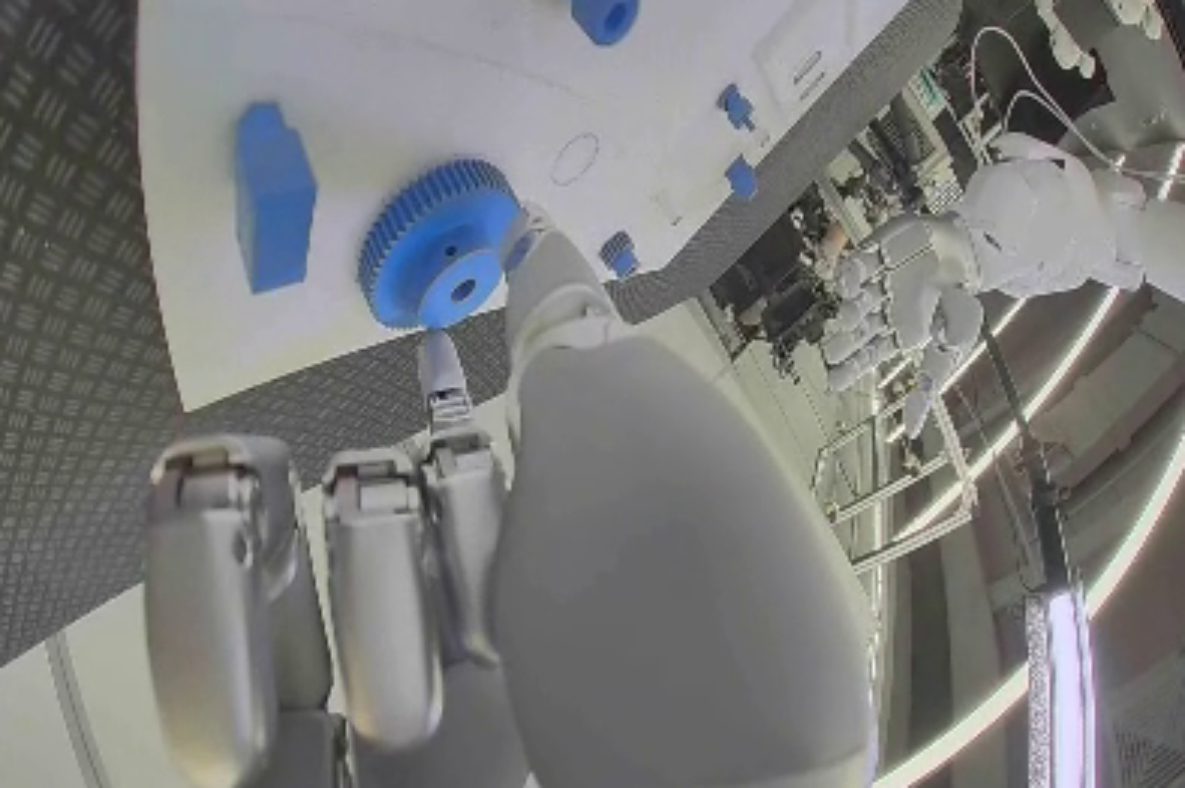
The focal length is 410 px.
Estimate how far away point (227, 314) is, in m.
0.088
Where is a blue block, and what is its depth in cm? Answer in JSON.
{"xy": [272, 172], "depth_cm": 5.5}
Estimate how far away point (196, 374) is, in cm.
9.3
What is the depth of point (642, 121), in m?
0.152
